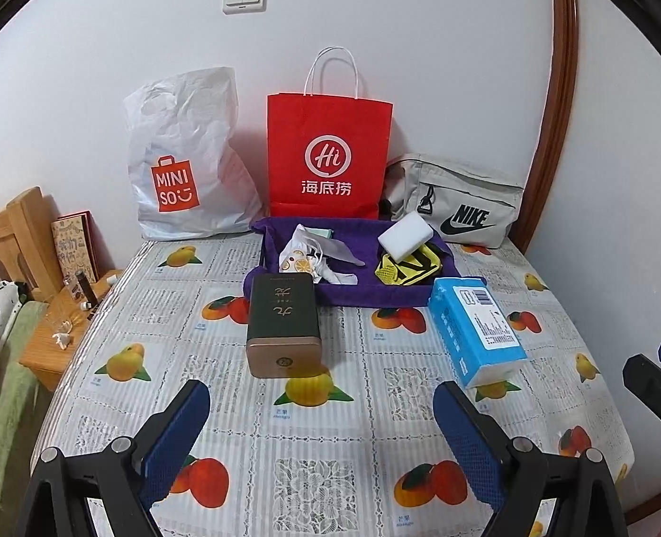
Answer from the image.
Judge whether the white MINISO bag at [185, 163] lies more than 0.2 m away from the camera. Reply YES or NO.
YES
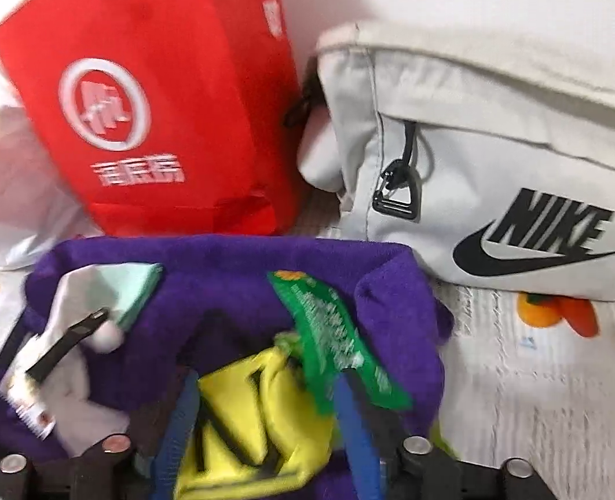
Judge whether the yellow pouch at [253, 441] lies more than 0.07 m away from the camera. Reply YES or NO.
YES
